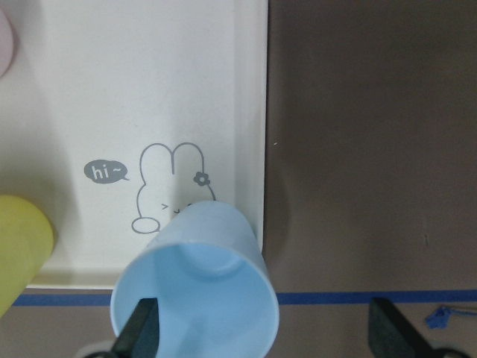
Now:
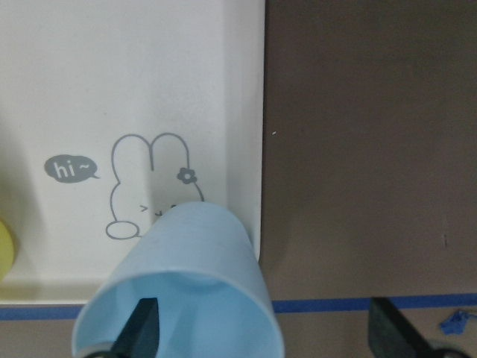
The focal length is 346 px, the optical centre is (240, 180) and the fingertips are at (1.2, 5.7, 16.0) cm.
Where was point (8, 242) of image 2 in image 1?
[50, 233]
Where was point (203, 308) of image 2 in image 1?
[213, 292]
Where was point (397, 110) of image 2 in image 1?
[380, 125]
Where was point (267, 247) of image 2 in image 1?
[268, 243]
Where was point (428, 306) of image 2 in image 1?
[414, 302]
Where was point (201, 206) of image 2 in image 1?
[213, 205]
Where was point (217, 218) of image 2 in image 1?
[226, 212]
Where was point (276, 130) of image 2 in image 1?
[276, 141]
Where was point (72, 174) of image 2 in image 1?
[106, 176]
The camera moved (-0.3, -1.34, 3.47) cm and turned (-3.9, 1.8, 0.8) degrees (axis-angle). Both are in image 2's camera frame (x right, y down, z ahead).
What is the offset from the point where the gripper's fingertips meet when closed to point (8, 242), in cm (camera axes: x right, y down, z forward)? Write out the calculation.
In image 1: (50, 233)
Lens distortion: small
With the camera's turn undone = (50, 233) rotated by (3.9, -1.8, -0.8) degrees = (38, 213)
Parallax in x = 38 − 8 = 30 px
Pixels from centre = 38 − 240 = -202 px
Depth = (focal length × move right − pixels from centre × move ahead) / parallax = (346 × (-0.3) − (-202) × 3.47) / 30 = (-103.8 − (-700.94)) / 30 = 597.14 / 30 = 19.9 cm
Right of the camera = (x − centre x) × depth / focal length = (8 − 240) × 19.9 / 346 = -13.3 cm
Down from the camera = (y − centre y) × depth / focal length = (242 − 180) × 19.9 / 346 = 3.6 cm
From the fingertips = (right, down, depth) − fingertips = (-13.3, 3.6, 19.9) − (1.2, 5.7, 16.0) = (-14.5, -2.1, 3.9) cm
Between the fingers? no
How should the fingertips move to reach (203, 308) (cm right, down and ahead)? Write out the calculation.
In image 1: (213, 292)
Lens distortion: small
With the camera's turn undone = (213, 292) rotated by (3.9, -1.8, -0.8) degrees = (204, 267)
Parallax in y = 267 − 308 = -41 px
Pixels from centre = 267 − 180 = 87 px
Depth = (focal length × move down − pixels from centre × move ahead) / parallax = (346 × (-1.34) − 87 × 3.47) / (-41) = (-463.64 − 301.89) / (-41) = -765.53 / (-41) = 18.7 cm
Right of the camera = (x − centre x) × depth / focal length = (203 − 240) × 18.7 / 346 = -2.0 cm
Down from the camera = (y − centre y) × depth / focal length = (308 − 180) × 18.7 / 346 = 6.9 cm
From the fingertips = (right, down, depth) − fingertips = (-2.0, 6.9, 18.7) − (1.2, 5.7, 16.0) = (-3.2, 1.2, 2.7) cm
Between the fingers? no
